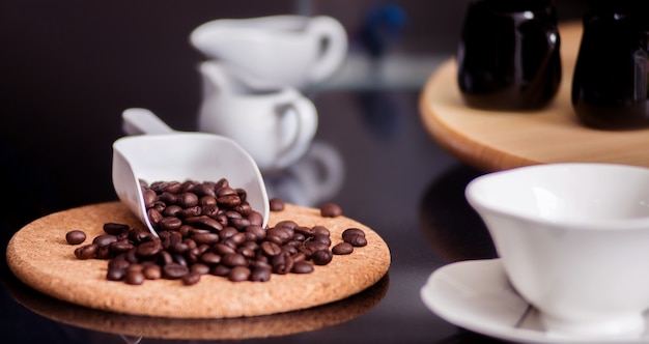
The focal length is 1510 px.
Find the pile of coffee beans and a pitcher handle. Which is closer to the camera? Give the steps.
Pile of coffee beans: at (210, 237), depth ≈ 71.6 cm
Pitcher handle: at (300, 131), depth ≈ 92.0 cm
Depths: 71.6 < 92.0
Answer: pile of coffee beans
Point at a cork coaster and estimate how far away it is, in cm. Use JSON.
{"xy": [171, 295], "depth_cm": 68.1}
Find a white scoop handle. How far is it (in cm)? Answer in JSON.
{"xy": [143, 122], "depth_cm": 88.7}
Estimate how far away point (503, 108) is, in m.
0.912
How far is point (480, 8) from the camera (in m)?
0.899
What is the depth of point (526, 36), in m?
0.879
